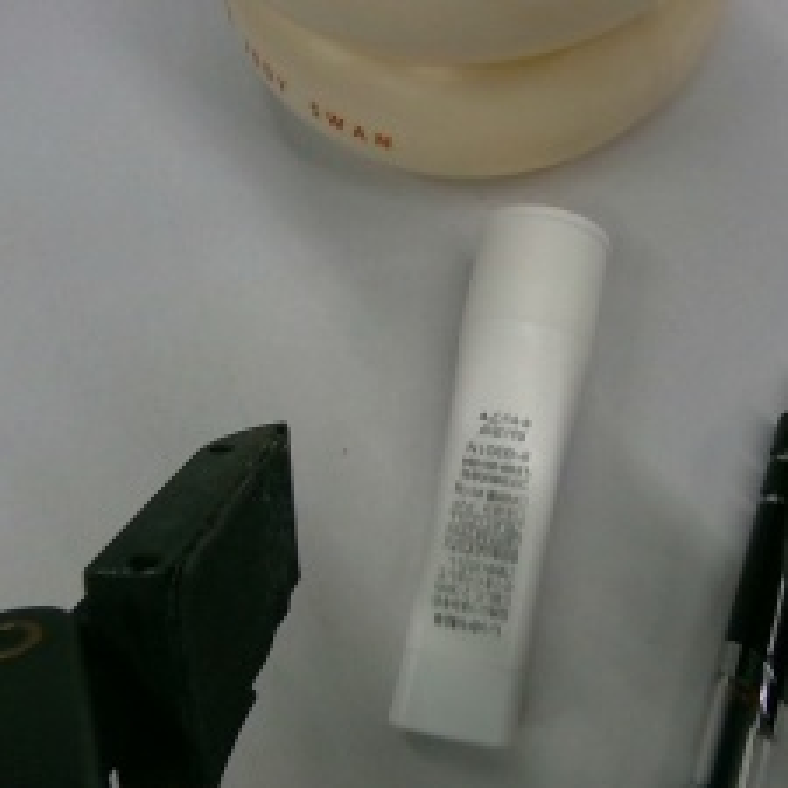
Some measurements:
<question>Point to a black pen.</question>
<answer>(765, 593)</answer>
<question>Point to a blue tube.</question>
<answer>not found</answer>
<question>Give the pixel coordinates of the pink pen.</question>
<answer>not in this picture</answer>
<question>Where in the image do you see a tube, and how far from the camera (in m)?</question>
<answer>(506, 474), 0.123 m</answer>
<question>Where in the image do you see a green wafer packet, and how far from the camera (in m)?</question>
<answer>can't see any green wafer packet</answer>
